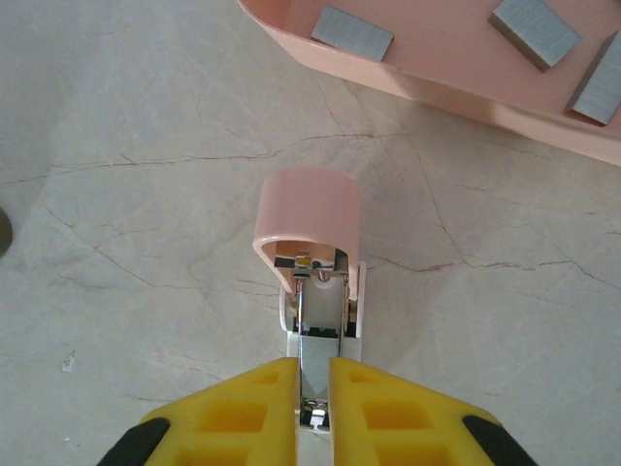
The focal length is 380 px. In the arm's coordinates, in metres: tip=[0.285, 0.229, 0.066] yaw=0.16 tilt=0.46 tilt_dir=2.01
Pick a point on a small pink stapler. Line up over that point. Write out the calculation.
Small pink stapler: pixel (309, 216)
Where the gripper would land: (323, 343)
Error right in the image ≈ 0.002 m
Error up in the image ≈ 0.039 m
Image right, in the arm's axes = (cos(yaw), sin(yaw)) = (cos(0.16), sin(0.16)) = (0.987, 0.159)
Image up, in the arm's axes = (-sin(yaw), cos(yaw)) = (-0.159, 0.987)
Move = error right × image right + error up × image up = 0.002 × (0.987, 0.159) + 0.039 × (-0.159, 0.987) = (-0.004, 0.039) m
Target = tip + move = (0.285, 0.229) + (-0.004, 0.039) = (0.281, 0.268) m
Distance to move = √((-0.004)² + 0.039²) = 0.039 m
Lined up before the move (within 0.02 m)? 0.039 ≥ 0.02, so no
